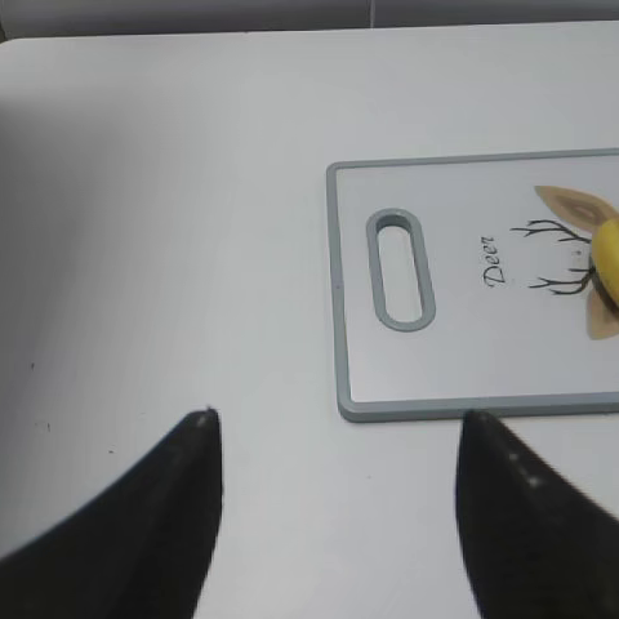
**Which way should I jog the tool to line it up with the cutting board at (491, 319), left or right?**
Right

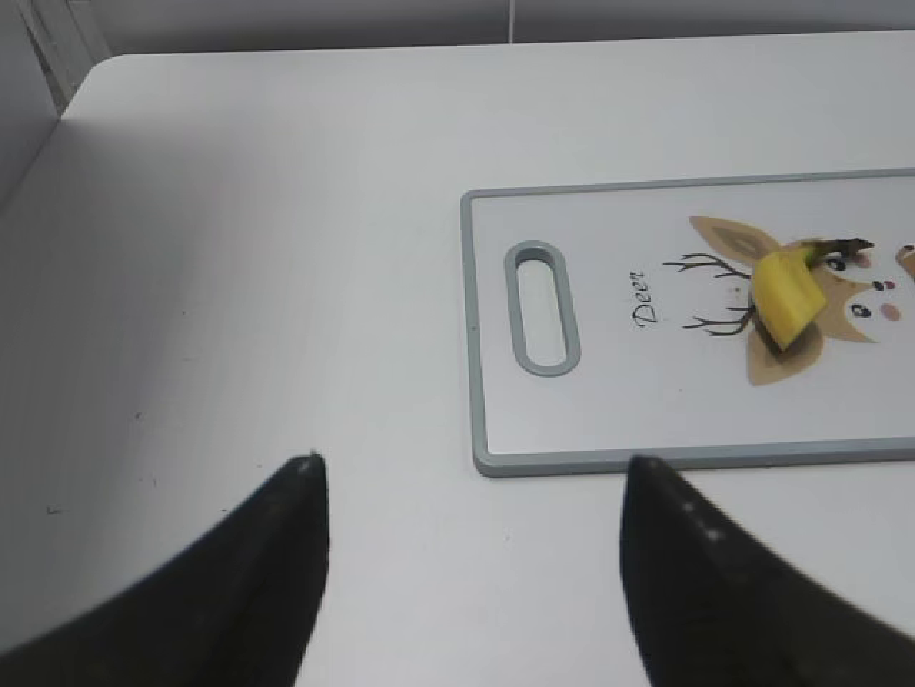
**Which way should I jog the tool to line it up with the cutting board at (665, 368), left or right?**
Right

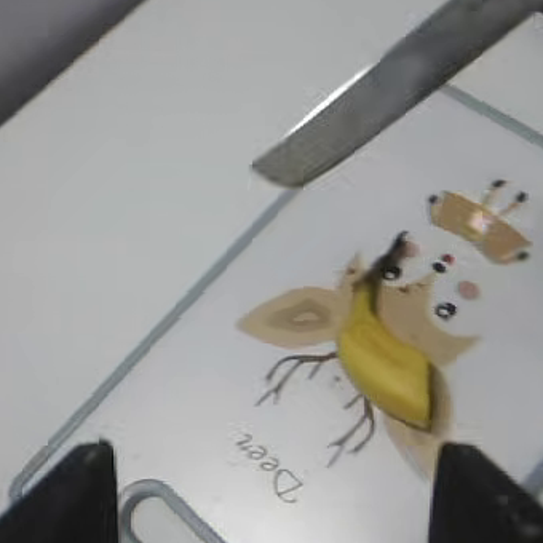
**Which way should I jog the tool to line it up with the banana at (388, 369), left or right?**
Right

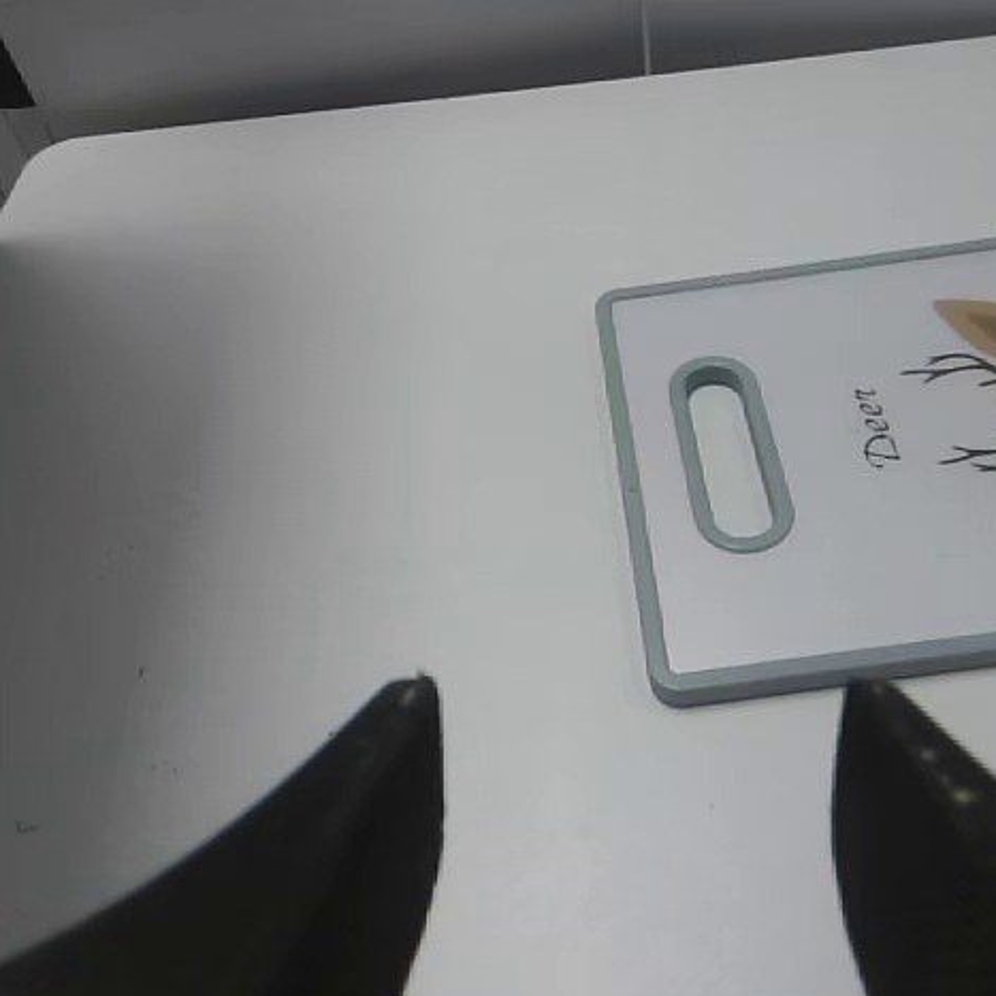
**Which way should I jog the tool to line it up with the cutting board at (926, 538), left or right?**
Right

